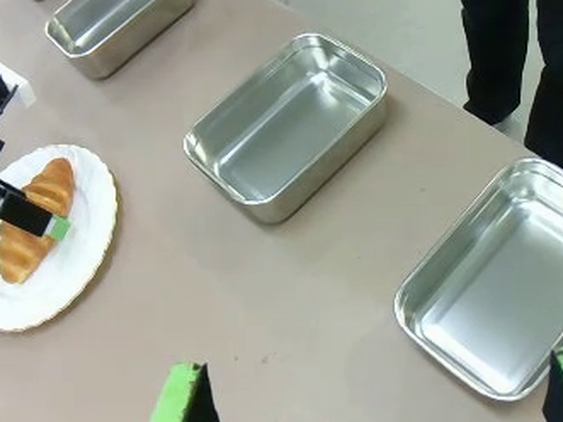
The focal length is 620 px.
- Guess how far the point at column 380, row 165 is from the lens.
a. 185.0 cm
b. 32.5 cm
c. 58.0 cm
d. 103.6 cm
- c. 58.0 cm
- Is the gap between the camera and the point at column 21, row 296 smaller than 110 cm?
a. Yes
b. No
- a. Yes
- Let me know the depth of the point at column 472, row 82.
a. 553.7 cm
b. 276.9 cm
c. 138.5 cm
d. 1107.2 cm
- c. 138.5 cm
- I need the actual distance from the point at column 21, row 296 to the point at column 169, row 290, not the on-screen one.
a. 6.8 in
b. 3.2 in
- a. 6.8 in
